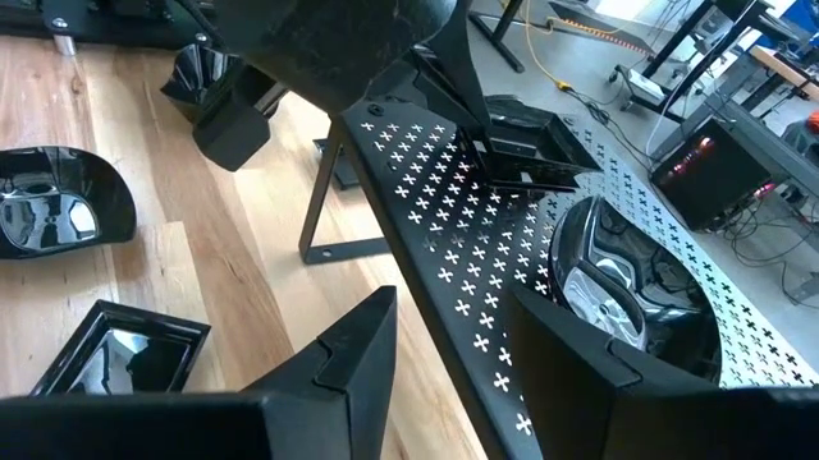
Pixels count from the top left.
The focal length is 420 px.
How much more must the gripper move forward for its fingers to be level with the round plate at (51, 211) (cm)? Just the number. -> 14
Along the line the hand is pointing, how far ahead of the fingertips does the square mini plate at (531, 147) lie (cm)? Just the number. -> 15
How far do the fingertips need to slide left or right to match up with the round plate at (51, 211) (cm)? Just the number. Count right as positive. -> -23
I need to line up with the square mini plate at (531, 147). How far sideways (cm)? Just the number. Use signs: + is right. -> 6
